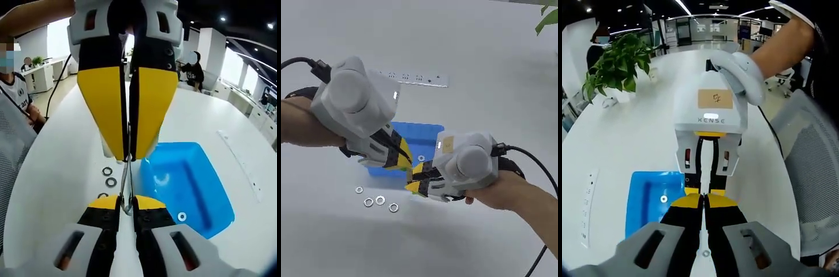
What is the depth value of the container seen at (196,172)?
21.5 cm
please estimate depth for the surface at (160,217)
6.9 cm
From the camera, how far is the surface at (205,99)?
67.1 cm
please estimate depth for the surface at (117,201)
9.0 cm
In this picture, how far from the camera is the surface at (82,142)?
25.4 cm
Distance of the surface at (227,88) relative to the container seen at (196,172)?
318.1 cm
